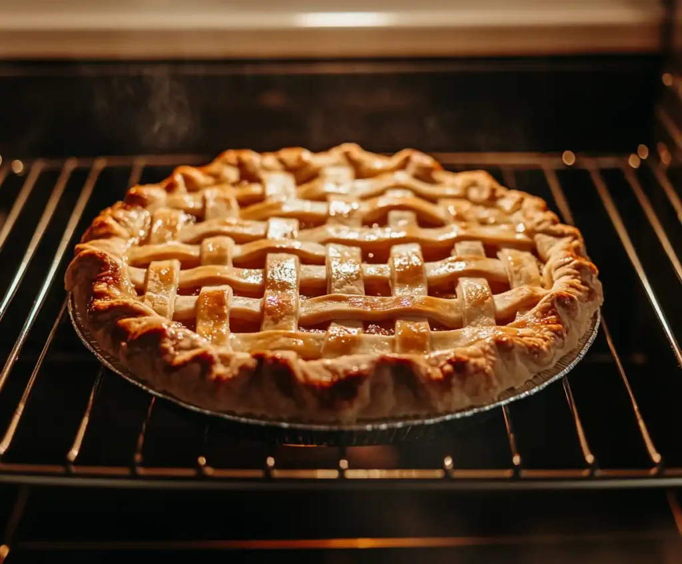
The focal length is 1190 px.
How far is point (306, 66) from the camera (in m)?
0.672
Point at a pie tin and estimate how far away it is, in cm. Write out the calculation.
Position in the image: (350, 431)
Endpoints: (92, 353), (559, 377)
Apparent size = √((559 - 92)² + (377 - 353)²) = 468 px
True size ≈ 19.8 cm
Distance from the camera = focal length · true size / apparent size = 1190 · 19.8 / 468 = 50.3 cm
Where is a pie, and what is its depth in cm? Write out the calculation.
Position in the image: (332, 287)
Endpoints: (65, 279), (601, 295)
Apparent size = √((601 - 65)² + (295 - 279)²) = 536 px
True size ≈ 25.3 cm
Distance from the camera = focal length · true size / apparent size = 1190 · 25.3 / 536 = 56.2 cm
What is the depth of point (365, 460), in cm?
64.4
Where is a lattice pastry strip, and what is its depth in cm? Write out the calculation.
Position in the image: (408, 283)
Endpoints: (399, 190), (415, 353)
Apparent size = √((415 - 399)² + (353 - 190)²) = 164 px
True size ≈ 7.7 cm
Distance from the camera = focal length · true size / apparent size = 1190 · 7.7 / 164 = 55.9 cm
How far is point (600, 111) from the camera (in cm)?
70.0
